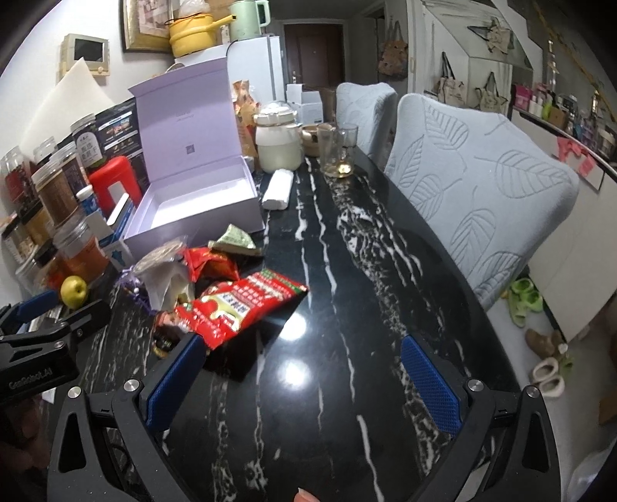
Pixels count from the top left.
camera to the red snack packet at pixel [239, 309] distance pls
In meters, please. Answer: 0.210 m
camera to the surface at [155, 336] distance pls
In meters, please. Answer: 0.188 m
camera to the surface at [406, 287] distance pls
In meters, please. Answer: 0.267 m
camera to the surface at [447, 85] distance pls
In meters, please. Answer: 1.263 m
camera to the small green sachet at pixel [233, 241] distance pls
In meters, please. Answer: 0.294 m
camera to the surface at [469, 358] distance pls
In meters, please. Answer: 0.191 m
